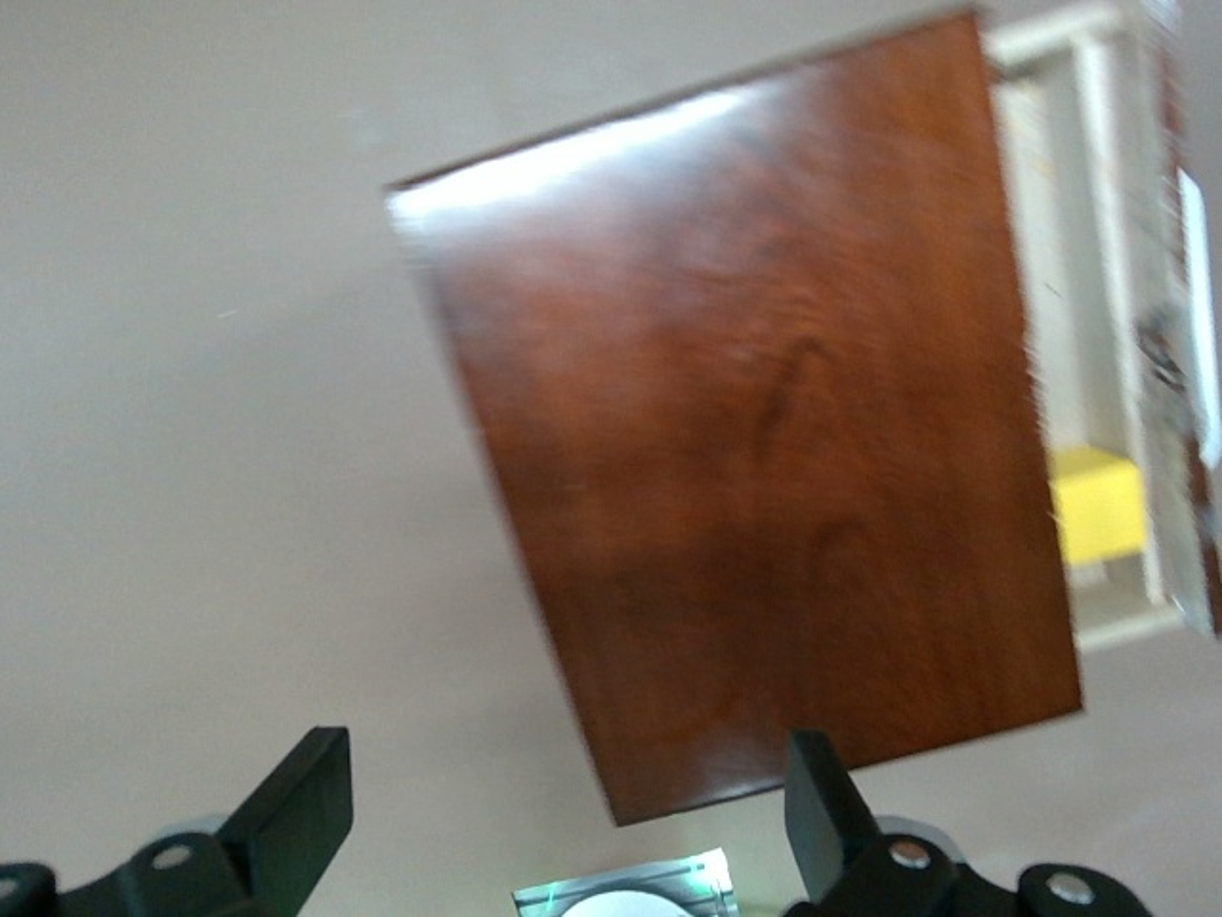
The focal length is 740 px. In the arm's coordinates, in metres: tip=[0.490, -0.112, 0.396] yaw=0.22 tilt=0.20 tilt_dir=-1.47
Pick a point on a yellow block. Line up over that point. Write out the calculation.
Yellow block: at (1096, 486)
Spot straight below the gripper: (604, 481)
Gap right in the image ≈ 0.263 m
Gap up in the image ≈ -0.020 m
Image right, in the arm's axes = (cos(yaw), sin(yaw)) = (cos(0.22), sin(0.22)) = (0.976, 0.218)
Image up, in the arm's axes = (-sin(yaw), cos(yaw)) = (-0.218, 0.976)
Move = gap right × image right + gap up × image up = 0.263 × (0.976, 0.218) + (-0.020) × (-0.218, 0.976) = (0.261, 0.038) m
New position = tip + move = (0.490, -0.112) + (0.261, 0.038) = (0.751, -0.074) m
Length of the move = √(0.261² + 0.038²) = 0.264 m
Lined up before moving (within 0.02 m)? 0.264 ≥ 0.02, so no
